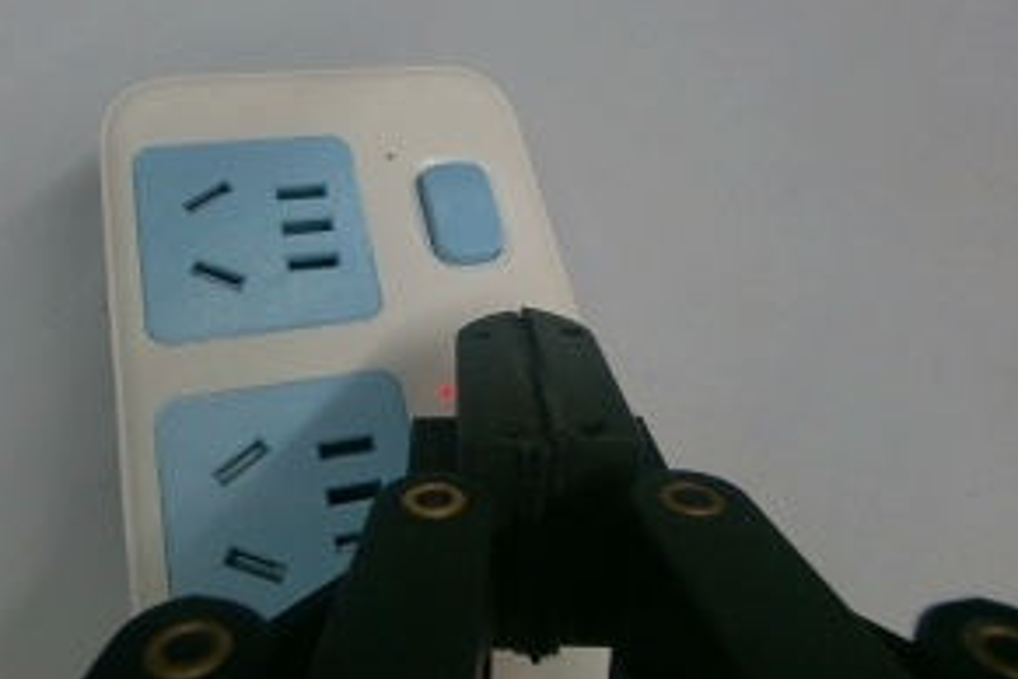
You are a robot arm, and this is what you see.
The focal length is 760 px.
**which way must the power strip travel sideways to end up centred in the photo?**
right

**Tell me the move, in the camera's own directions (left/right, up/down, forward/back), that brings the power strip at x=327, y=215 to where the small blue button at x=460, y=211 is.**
2.1 cm to the right, 0.1 cm up, 0.4 cm forward

